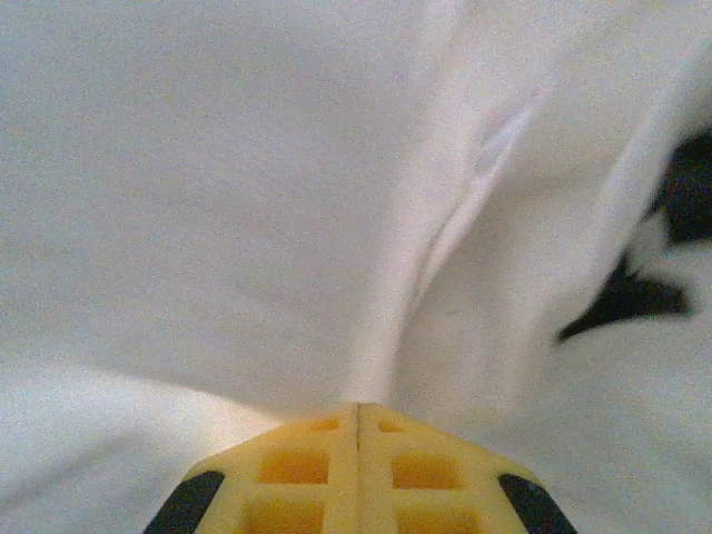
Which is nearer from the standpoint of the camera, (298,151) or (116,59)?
(298,151)

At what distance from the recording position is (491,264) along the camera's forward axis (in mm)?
121

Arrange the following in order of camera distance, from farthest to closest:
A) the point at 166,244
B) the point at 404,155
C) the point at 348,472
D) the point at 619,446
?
the point at 166,244
the point at 404,155
the point at 619,446
the point at 348,472

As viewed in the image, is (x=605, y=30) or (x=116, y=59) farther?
(x=116, y=59)

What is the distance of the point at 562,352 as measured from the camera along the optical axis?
0.114 metres

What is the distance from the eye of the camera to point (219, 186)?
0.492 feet

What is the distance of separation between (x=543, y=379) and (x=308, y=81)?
115 millimetres

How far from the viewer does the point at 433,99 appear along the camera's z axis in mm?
130

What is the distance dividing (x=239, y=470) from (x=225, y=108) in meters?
0.127

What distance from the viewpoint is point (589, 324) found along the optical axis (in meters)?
0.114

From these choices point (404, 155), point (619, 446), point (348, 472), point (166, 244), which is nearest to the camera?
point (348, 472)

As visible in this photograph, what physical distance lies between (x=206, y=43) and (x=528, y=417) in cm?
16.3

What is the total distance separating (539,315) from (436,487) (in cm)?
6.1

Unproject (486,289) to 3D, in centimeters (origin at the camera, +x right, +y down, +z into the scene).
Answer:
(3.6, 0.6, 12.0)

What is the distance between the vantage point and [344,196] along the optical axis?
0.135 meters

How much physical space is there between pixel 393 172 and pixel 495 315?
51 millimetres

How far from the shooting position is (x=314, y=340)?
0.133 meters

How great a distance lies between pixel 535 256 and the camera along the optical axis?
0.118 meters

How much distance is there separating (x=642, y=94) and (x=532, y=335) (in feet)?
0.234

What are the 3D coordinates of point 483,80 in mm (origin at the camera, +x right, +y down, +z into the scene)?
(38, -54, 126)

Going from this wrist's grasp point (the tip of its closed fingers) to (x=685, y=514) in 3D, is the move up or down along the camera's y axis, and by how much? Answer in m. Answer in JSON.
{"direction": "down", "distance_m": 0.022}

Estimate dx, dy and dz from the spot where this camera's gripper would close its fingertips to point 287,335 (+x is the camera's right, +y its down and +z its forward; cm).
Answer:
(-2.2, -1.2, 4.2)

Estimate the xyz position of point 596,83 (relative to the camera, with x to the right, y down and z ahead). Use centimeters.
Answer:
(6.6, -5.0, 11.8)

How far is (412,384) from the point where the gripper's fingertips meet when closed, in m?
0.031

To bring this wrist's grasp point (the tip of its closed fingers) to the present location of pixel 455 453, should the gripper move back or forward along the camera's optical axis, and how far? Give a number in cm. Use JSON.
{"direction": "back", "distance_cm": 2.4}

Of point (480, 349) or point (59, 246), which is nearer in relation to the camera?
point (480, 349)

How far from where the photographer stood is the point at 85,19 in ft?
0.587
